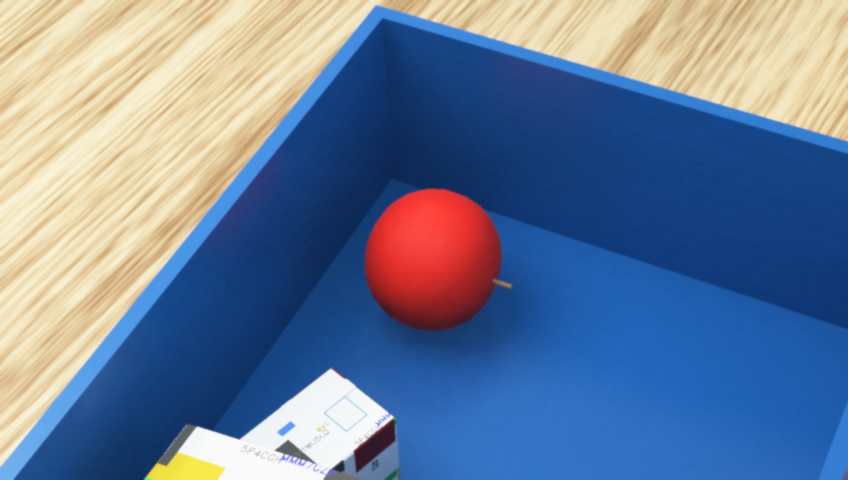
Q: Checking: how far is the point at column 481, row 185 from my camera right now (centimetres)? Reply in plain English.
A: The camera sees the point at column 481, row 185 at a depth of 84.4 centimeters.
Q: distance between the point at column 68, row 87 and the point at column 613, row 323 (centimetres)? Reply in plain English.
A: The point at column 68, row 87 and the point at column 613, row 323 sit about 37.7 centimeters from each other.
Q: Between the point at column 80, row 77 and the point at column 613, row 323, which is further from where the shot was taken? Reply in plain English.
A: Of the point at column 613, row 323 and the point at column 80, row 77, the more remote from the camera is the point at column 80, row 77.
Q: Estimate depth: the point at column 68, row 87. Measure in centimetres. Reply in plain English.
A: The picture puts the point at column 68, row 87 at a depth of 94.3 centimeters.
